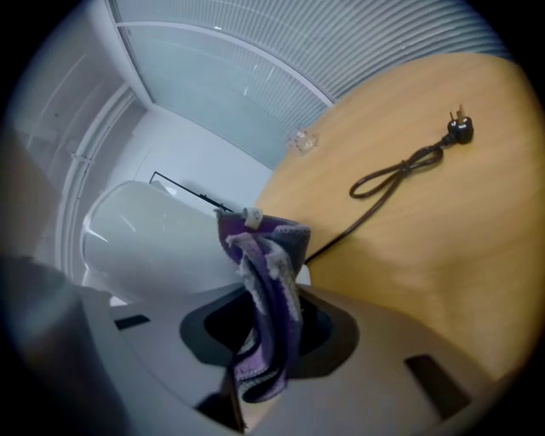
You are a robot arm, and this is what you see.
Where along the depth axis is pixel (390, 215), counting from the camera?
Around 12 cm.

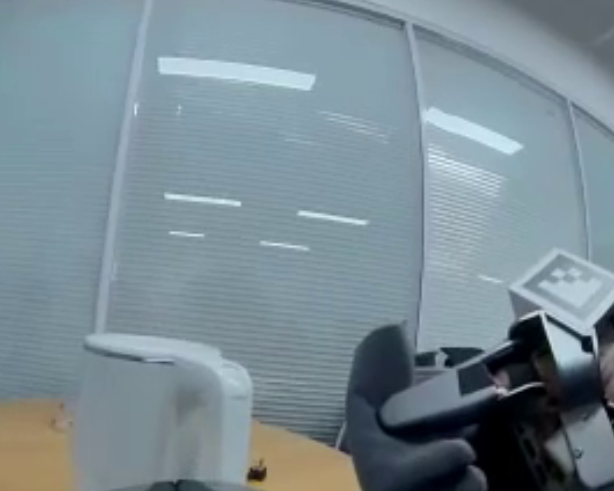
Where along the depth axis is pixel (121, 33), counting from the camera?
Around 118 cm.

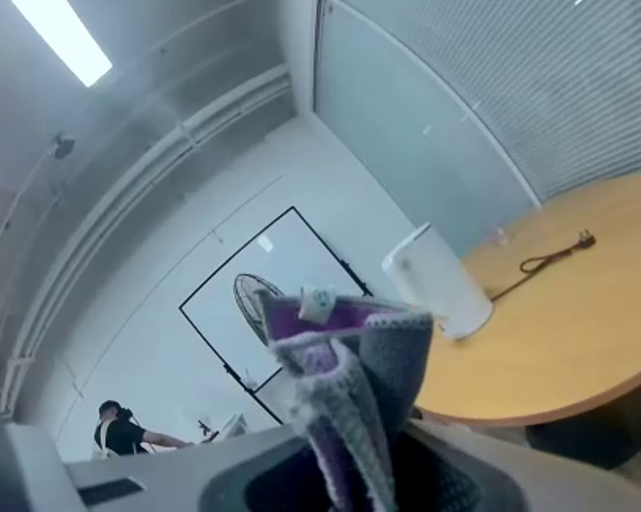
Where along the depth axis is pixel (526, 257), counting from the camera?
Around 53 cm.

